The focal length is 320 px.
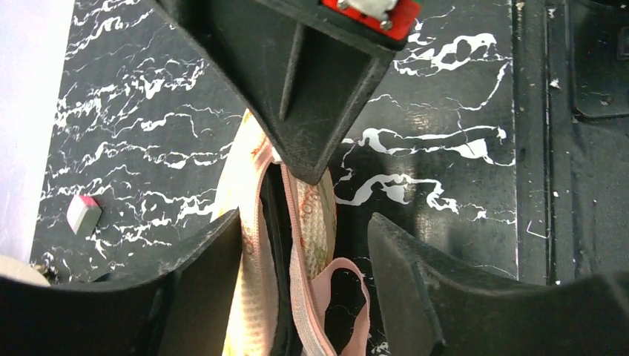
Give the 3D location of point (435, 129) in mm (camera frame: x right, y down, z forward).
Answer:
(94, -38, 238)

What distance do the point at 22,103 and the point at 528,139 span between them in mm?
739

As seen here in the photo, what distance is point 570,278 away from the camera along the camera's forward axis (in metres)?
0.19

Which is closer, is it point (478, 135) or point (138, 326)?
point (138, 326)

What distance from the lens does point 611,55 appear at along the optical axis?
193 millimetres

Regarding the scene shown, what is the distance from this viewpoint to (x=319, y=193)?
0.15 meters

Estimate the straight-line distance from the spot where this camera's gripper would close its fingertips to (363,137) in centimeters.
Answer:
13.7

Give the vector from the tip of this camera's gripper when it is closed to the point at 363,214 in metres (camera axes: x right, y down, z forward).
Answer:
(0.045, 0.008, 0.107)

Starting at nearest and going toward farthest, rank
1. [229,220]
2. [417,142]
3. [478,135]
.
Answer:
[229,220], [478,135], [417,142]

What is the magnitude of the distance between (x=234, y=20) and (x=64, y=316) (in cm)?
8.4

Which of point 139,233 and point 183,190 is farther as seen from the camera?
point 139,233

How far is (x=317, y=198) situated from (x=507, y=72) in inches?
6.81

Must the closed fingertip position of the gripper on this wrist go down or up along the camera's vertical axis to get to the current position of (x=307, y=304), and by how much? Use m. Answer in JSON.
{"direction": "down", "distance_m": 0.032}

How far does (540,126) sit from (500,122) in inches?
0.92

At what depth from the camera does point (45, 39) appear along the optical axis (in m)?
0.58

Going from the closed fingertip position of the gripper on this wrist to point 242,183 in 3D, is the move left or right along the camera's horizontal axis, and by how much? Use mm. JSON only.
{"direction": "left", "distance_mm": 28}

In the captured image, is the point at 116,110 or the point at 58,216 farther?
the point at 58,216

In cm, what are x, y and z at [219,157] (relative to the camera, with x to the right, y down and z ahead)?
(-9.6, -2.5, 34.6)

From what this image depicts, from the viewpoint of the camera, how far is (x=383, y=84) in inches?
10.40

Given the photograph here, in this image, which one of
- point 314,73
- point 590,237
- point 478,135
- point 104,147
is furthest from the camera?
point 104,147

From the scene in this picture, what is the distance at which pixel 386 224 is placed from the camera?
12.5 centimetres

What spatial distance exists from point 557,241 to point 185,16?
0.23 metres

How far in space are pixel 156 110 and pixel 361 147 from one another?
29.4cm

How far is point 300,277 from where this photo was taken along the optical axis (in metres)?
0.13

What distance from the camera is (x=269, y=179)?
0.14 meters

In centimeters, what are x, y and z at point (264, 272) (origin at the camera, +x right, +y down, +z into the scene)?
(-1.8, 3.8, 13.3)

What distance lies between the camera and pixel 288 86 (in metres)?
0.10
